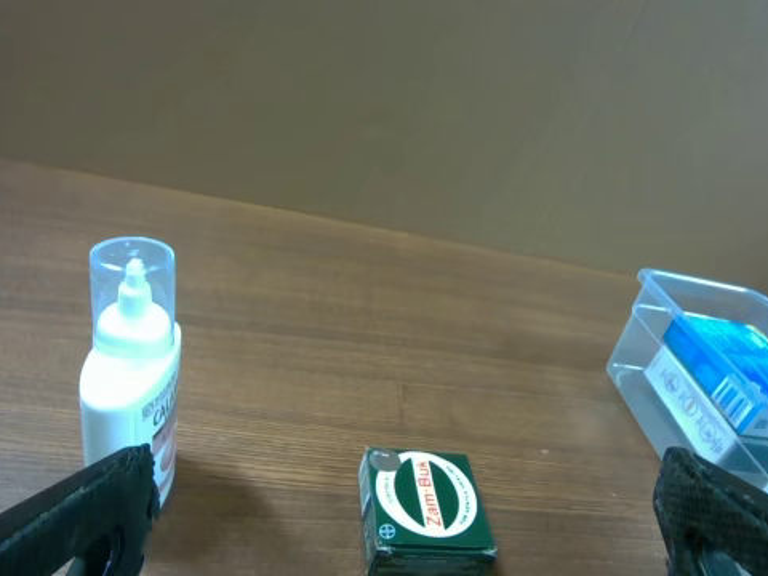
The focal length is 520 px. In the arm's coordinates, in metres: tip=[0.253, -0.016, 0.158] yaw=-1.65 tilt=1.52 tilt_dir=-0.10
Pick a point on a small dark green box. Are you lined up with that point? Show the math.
Small dark green box: pixel (428, 511)
Going straight down, the gripper lands: below the image
Error right in the image ~ 0.047 m
Error up in the image ~ 0.107 m
Image right, in the arm's axes = (cos(yaw), sin(yaw)) = (cos(-1.65), sin(-1.65)) = (-0.079, -0.997)
Image up, in the arm's axes = (-sin(yaw), cos(yaw)) = (0.997, -0.079)
Move = error right * image right + error up * image up = 0.047 * (-0.079, -0.997) + 0.107 * (0.997, -0.079) = (0.103, -0.055) m
Target = tip + move = (0.253, -0.016) + (0.103, -0.055) = (0.356, -0.071) m
Length of the move = sqrt(0.103**2 + (-0.055)**2) = 0.117 m
Lined up (within 0.02 m)? 0.117 >= 0.02, so no
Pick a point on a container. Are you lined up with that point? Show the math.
Container: pixel (648, 376)
Going straight down, the gripper lands: below the image
Error right in the image ~ 0.232 m
Error up in the image ~ 0.260 m
Image right, in the arm's axes = (cos(yaw), sin(yaw)) = (cos(-1.65), sin(-1.65)) = (-0.079, -0.997)
Image up, in the arm's axes = (-sin(yaw), cos(yaw)) = (0.997, -0.079)
Move = error right * image right + error up * image up = 0.232 * (-0.079, -0.997) + 0.260 * (0.997, -0.079) = (0.241, -0.252) m
Target = tip + move = (0.253, -0.016) + (0.241, -0.252) = (0.494, -0.268) m
Length of the move = sqrt(0.241**2 + (-0.252)**2) = 0.349 m
Lined up (within 0.02 m)? 0.349 >= 0.02, so no
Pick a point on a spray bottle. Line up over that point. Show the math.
Spray bottle: pixel (132, 376)
Going straight down, the gripper lands: below the image
Error right in the image ~ -0.089 m
Error up in the image ~ 0.088 m
Image right, in the arm's axes = (cos(yaw), sin(yaw)) = (cos(-1.65), sin(-1.65)) = (-0.079, -0.997)
Image up, in the arm's axes = (-sin(yaw), cos(yaw)) = (0.997, -0.079)
Move = error right * image right + error up * image up = -0.089 * (-0.079, -0.997) + 0.088 * (0.997, -0.079) = (0.095, 0.082) m
Target = tip + move = (0.253, -0.016) + (0.095, 0.082) = (0.348, 0.066) m
Length of the move = sqrt(0.095**2 + 0.082**2) = 0.125 m
Lined up already (within 0.02 m)? 0.125 >= 0.02, so no
